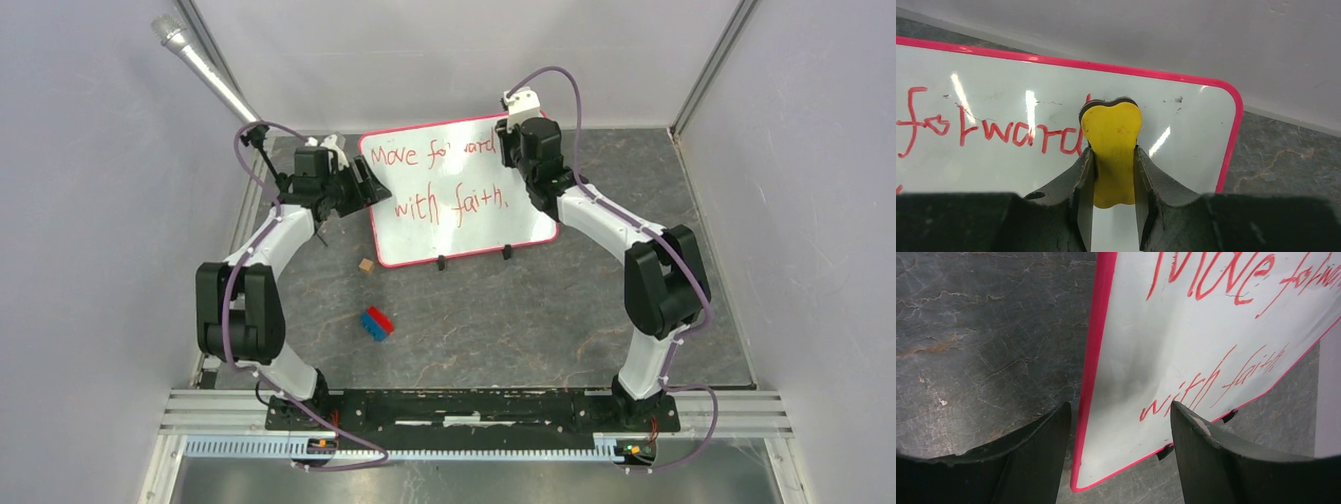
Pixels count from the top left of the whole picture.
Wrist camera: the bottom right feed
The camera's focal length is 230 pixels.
does the gripper's pointing line pass within 2 in of the whiteboard located at (x=1132, y=367)
[A] No
[B] Yes
Answer: B
